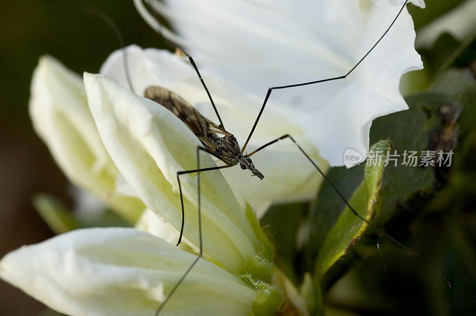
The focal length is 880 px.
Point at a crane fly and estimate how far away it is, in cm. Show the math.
Position in the image: (203, 129)
Opposite edges: (150, 87), (263, 178)
Apparent size = √((263 - 150)² + (178 - 87)²) = 145 px
True size ≈ 1.8 cm
Distance from the camera = focal length × true size / apparent size = 880 × 1.8 / 145 = 10.9 cm
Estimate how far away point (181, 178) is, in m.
0.086
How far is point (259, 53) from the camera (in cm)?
11.5
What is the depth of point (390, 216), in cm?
9.4
